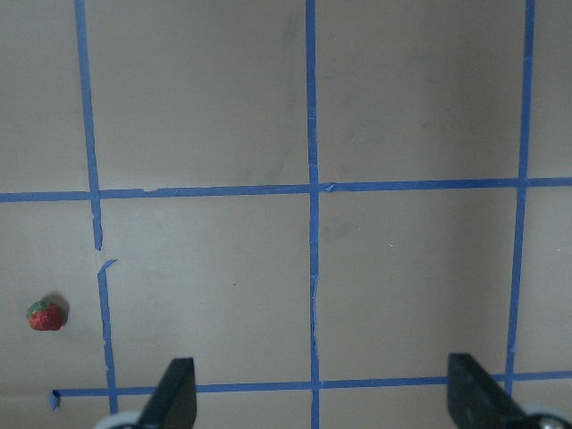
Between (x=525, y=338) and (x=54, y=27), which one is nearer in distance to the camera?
(x=54, y=27)

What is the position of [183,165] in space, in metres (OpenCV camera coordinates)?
(-0.114, -0.055, 0.457)

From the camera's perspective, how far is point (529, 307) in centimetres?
49.1

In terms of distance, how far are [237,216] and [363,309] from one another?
18.3 centimetres

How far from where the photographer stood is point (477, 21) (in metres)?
0.440

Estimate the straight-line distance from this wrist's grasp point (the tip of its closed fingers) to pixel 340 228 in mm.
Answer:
318

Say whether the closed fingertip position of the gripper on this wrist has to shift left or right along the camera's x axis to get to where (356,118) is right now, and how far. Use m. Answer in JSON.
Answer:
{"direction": "right", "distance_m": 0.063}

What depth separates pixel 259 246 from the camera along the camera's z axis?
0.473 metres

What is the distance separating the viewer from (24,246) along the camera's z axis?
46.8 centimetres

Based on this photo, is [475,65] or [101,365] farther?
[101,365]

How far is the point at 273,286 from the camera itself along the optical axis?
0.481m

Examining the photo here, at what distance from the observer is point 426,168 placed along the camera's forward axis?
0.464 metres

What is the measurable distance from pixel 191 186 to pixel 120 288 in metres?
0.145

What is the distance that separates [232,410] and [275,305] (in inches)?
5.67

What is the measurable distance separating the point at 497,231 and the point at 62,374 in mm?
537

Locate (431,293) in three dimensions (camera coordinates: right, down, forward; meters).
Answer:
(0.169, 0.091, 0.486)

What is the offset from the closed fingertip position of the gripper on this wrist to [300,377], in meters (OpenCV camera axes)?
(0.004, 0.137, 0.338)

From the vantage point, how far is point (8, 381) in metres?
0.493

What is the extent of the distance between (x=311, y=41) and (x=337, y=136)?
10.3 centimetres

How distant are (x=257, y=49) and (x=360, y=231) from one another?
0.747ft

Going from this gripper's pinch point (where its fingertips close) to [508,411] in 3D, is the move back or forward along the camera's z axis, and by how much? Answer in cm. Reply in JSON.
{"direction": "back", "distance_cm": 5.0}

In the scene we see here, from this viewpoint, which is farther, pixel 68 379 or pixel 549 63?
pixel 68 379

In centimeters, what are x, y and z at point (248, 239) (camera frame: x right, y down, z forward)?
(-4.3, 2.6, 47.2)

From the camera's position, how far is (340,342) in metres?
0.493

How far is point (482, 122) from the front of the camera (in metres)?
0.457
